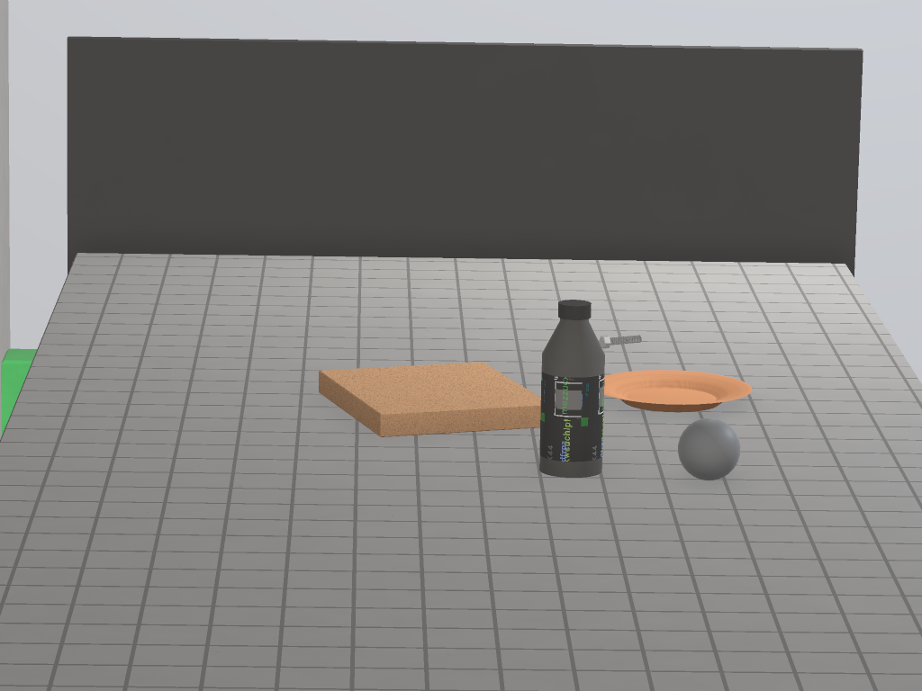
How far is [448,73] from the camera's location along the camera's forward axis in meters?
4.578

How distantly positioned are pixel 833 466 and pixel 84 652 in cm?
90.7

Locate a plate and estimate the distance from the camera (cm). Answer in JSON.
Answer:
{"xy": [673, 390], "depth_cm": 391.8}

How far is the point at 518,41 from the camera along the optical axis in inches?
287.05

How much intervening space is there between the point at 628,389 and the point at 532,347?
0.790 ft

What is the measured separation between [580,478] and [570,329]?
0.136m

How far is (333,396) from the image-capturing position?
12.617 feet

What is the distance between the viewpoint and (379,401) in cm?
375.5

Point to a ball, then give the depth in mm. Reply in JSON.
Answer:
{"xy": [709, 449], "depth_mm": 3533}

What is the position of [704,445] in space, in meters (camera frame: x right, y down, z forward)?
(0.219, 0.090, 3.534)

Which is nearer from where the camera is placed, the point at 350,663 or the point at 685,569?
the point at 350,663

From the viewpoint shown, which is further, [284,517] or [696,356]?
[696,356]

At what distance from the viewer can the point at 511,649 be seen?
118.79 inches

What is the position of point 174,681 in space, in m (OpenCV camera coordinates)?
(-0.213, 0.250, 2.917)

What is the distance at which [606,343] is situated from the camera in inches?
162.40

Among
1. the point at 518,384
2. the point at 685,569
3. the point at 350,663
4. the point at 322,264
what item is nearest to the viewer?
the point at 350,663

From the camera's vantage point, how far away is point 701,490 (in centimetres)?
352.6

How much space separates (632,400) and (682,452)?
27.4cm

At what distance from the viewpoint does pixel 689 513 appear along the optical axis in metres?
3.444
